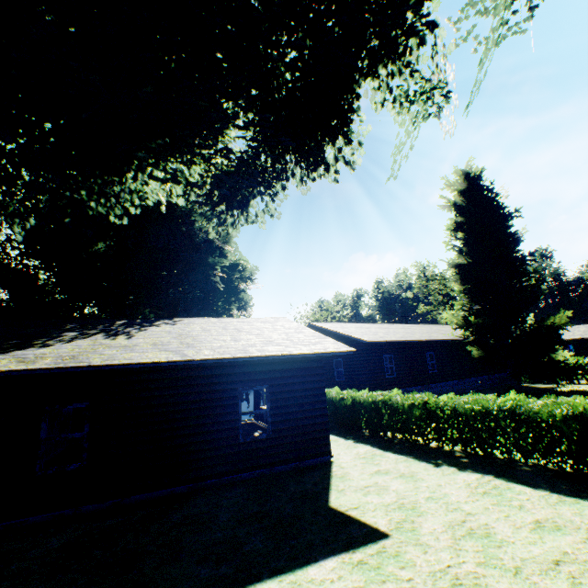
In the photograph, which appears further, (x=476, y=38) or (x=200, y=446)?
(x=476, y=38)

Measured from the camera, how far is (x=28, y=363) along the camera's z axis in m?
6.95

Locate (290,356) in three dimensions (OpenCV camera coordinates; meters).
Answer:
(-0.10, 1.91, 9.07)

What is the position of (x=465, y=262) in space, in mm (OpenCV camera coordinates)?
(15390, -2847, 26406)

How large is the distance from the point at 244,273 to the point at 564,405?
27.2 m

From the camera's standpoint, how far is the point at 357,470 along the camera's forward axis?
8922 millimetres

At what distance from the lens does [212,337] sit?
10.5 meters

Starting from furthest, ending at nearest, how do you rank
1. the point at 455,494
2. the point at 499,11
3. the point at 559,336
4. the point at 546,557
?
the point at 559,336 > the point at 499,11 > the point at 455,494 > the point at 546,557

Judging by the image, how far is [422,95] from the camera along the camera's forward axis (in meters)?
8.71

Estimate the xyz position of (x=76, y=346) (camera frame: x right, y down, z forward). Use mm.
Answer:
(-6294, 1530, 8516)

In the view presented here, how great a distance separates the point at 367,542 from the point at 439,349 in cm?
2249

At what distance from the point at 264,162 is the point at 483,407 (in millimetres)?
10109

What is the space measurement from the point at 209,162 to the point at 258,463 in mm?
8558

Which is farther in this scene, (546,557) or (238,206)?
(238,206)

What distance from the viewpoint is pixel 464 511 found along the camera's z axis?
6.15m

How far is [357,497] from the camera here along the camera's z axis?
7152 millimetres

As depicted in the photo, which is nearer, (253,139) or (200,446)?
(253,139)

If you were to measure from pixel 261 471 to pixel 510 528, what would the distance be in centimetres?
621

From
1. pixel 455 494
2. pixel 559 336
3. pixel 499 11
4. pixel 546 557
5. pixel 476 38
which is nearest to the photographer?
pixel 546 557

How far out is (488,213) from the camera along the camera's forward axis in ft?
85.2

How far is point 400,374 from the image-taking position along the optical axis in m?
21.7

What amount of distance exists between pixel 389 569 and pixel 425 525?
1589mm

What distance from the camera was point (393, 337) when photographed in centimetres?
2141
